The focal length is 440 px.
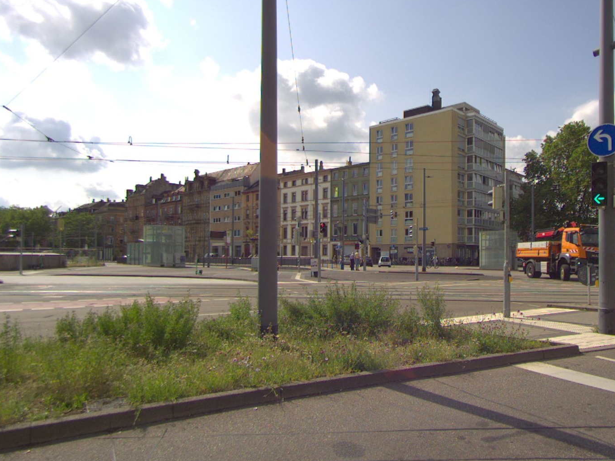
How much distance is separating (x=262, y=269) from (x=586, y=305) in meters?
10.1

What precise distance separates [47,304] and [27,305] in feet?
1.44

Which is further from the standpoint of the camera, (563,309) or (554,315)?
(563,309)

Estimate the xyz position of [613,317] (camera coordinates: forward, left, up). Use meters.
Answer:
(9.60, -7.04, -1.92)

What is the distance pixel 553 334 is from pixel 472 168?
64.1m

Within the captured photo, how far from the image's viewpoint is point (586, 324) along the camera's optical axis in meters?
8.53

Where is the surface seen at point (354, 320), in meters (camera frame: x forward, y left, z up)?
(7.76, -0.84, -1.53)

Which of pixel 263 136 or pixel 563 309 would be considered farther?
pixel 563 309

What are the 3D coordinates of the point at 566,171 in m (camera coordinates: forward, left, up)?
(58.99, -35.89, 7.95)

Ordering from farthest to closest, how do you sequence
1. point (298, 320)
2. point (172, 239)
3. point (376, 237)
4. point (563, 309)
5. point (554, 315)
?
point (376, 237)
point (172, 239)
point (563, 309)
point (554, 315)
point (298, 320)

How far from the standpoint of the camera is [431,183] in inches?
2627

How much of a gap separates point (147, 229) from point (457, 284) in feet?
123

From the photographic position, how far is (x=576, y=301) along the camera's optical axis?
12001 millimetres

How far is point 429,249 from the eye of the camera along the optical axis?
66.8 metres

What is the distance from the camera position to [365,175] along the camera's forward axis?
76447 millimetres

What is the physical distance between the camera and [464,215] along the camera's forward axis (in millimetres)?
67575

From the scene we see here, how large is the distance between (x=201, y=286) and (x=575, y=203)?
2455 inches

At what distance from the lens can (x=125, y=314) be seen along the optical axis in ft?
21.5

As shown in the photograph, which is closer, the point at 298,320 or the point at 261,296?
the point at 261,296

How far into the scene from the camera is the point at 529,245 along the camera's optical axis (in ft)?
103

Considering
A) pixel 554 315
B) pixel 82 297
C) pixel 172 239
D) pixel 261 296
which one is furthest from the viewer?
pixel 172 239

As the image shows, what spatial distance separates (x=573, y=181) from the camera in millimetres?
57057

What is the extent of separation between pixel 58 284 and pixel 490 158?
68934 mm
